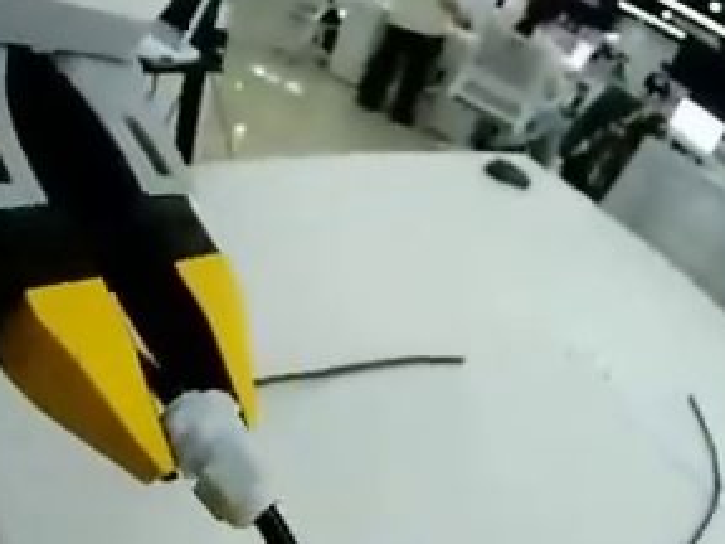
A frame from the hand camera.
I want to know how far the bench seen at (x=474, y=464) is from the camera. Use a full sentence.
The distance from the camera to the bench seen at (x=474, y=464) is 0.395 m.

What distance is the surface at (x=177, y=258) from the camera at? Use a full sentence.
Measured from the camera, the surface at (x=177, y=258) is 0.132 m away.

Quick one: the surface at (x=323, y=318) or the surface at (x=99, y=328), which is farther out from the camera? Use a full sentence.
Of the surface at (x=99, y=328) and the surface at (x=323, y=318), the more remote from the camera is the surface at (x=323, y=318).

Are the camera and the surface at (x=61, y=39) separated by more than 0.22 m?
No.

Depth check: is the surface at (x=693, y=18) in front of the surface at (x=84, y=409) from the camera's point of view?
No.

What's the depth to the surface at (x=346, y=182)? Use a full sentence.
The z-distance from the camera to the surface at (x=346, y=182) is 0.743 m.

